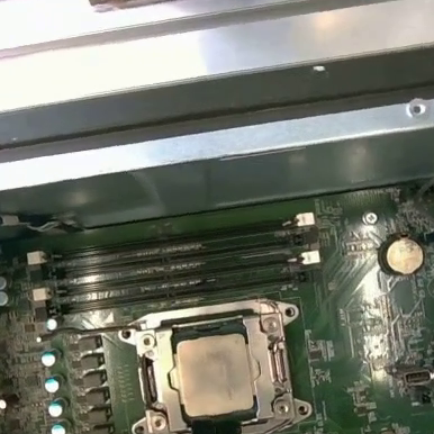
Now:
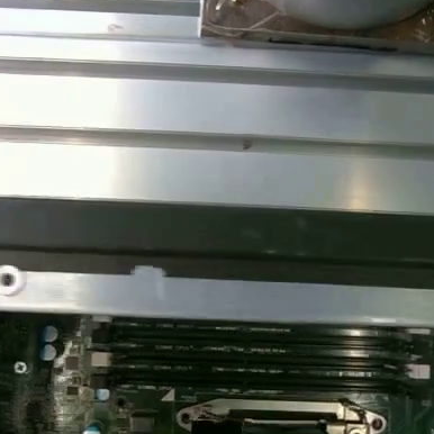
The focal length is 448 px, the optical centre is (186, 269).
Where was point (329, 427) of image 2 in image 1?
[246, 320]
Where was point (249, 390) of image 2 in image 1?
[174, 302]
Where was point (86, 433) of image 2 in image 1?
[43, 358]
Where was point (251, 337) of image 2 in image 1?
[169, 256]
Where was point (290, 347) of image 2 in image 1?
[203, 259]
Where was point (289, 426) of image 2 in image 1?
[212, 325]
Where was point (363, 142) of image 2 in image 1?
[251, 70]
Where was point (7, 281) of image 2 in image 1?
out of view
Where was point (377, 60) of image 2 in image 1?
out of view
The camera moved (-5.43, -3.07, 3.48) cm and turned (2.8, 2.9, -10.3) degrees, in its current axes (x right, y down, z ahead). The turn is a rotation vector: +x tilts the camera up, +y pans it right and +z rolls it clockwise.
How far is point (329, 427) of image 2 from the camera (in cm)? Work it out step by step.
Same point in image 1: (246, 320)
Lens distortion: small
With the camera's turn undone = (246, 320) rotated by (-2.8, -2.9, 10.3) degrees = (211, 350)
Shift in x = 211 - 329 = -118 px
Pixels from centre = 211 - 186 = 25 px
Depth = (focal length · move right - pixels from centre · move ahead) / shift = (448 · (-5.43) - 25 · 3.48) / (-118) = (-2432.64 - 87) / (-118) = -2519.64 / (-118) = 21.4 cm
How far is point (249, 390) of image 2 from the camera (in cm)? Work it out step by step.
Same point in image 1: (174, 302)
Lens distortion: small
With the camera's turn undone = (174, 302) rotated by (-2.8, -2.9, 10.3) degrees = (144, 319)
Shift in x = 144 - 249 = -105 px
Pixels from centre = 144 - 186 = -42 px
Depth = (focal length · move right - pixels from centre · move ahead) / shift = (448 · (-5.43) - (-42) · 3.48) / (-105) = (-2432.64 - (-146.16)) / (-105) = -2286.48 / (-105) = 21.8 cm
